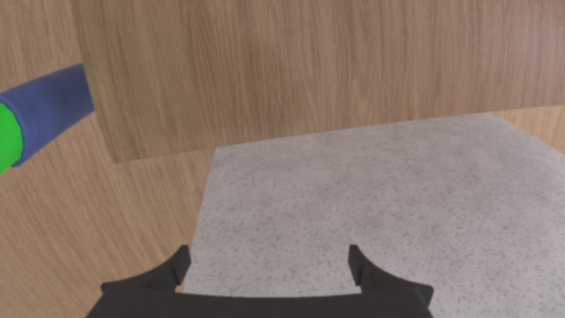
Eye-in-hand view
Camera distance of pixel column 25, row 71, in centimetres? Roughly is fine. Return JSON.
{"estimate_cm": 81}
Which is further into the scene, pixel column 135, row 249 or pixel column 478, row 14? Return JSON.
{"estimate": "pixel column 135, row 249"}
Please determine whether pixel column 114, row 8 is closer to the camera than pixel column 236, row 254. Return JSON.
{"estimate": true}
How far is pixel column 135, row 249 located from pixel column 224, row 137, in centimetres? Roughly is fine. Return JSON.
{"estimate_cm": 131}
